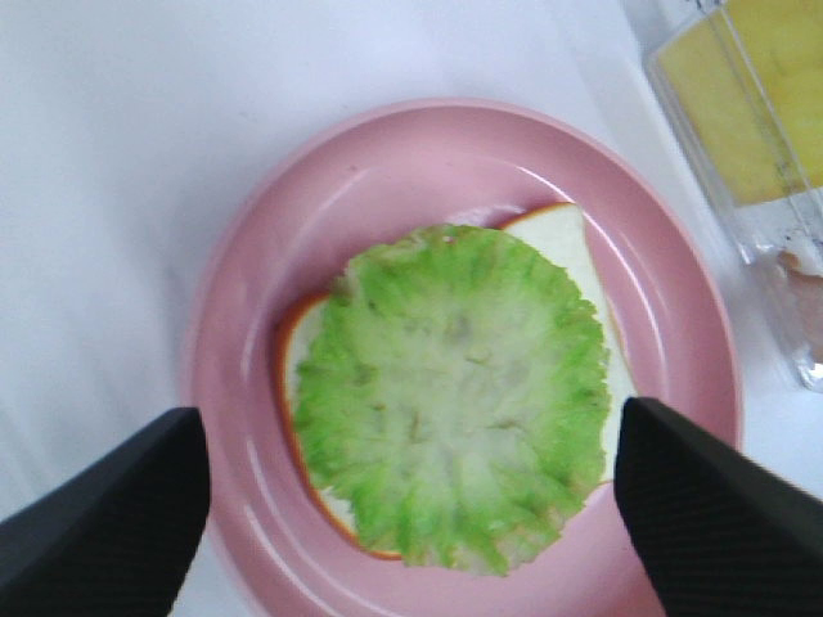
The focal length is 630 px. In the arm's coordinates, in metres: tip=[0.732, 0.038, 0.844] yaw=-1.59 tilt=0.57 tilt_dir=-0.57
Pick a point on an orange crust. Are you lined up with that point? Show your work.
Orange crust: pixel (296, 311)
Where the gripper would land: (313, 407)
Error right in the image: about -0.006 m
Error up in the image: about 0.031 m
Image right, in the arm's axes = (cos(yaw), sin(yaw)) = (cos(-1.59), sin(-1.59)) = (-0.019, -1.000)
Image up, in the arm's axes = (-sin(yaw), cos(yaw)) = (1.000, -0.019)
Move = error right * image right + error up * image up = -0.006 * (-0.019, -1.000) + 0.031 * (1.000, -0.019) = (0.031, 0.005) m
New position = tip + move = (0.732, 0.038) + (0.031, 0.005) = (0.763, 0.043) m
Length of the move = sqrt(0.031^2 + 0.005^2) = 0.031 m
Lined up (within 0.02 m)? 0.031 >= 0.02, so no
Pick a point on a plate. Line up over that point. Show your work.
Plate: pixel (406, 166)
Where the gripper would land: (313, 407)
Error right in the image: about 0.034 m
Error up in the image: about 0.088 m
Image right, in the arm's axes = (cos(yaw), sin(yaw)) = (cos(-1.59), sin(-1.59)) = (-0.019, -1.000)
Image up, in the arm's axes = (-sin(yaw), cos(yaw)) = (1.000, -0.019)
Move = error right * image right + error up * image up = 0.034 * (-0.019, -1.000) + 0.088 * (1.000, -0.019) = (0.087, -0.036) m
New position = tip + move = (0.732, 0.038) + (0.087, -0.036) = (0.819, 0.002) m
Length of the move = sqrt(0.087^2 + (-0.036)^2) = 0.094 m
Lined up already (within 0.02 m)? 0.094 >= 0.02, so no
